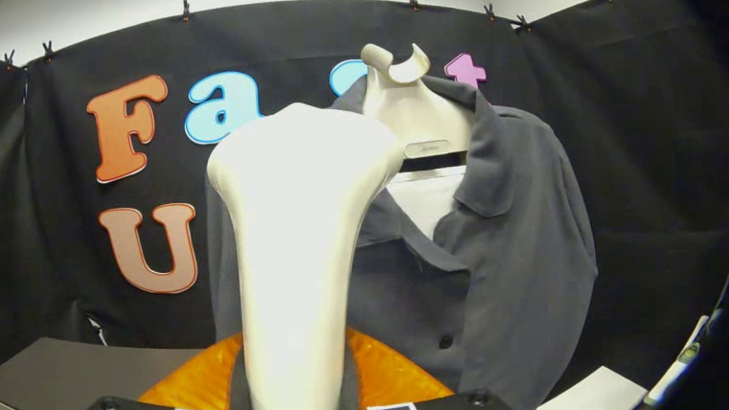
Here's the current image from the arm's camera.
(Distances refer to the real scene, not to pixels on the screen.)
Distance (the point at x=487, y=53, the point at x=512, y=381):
121.3 cm
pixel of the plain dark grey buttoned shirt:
x=508, y=255
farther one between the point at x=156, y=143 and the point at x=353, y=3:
the point at x=353, y=3
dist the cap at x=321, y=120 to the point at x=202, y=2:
not found
